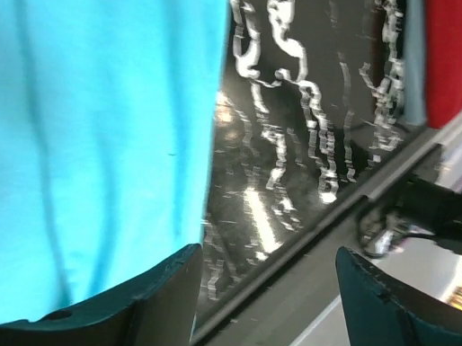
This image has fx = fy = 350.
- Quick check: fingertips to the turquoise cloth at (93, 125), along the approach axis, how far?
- ~7.9 cm
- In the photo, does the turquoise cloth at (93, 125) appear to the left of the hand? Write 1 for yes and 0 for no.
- 1
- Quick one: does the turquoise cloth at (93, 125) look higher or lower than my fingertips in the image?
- higher
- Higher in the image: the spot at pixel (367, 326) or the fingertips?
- the fingertips
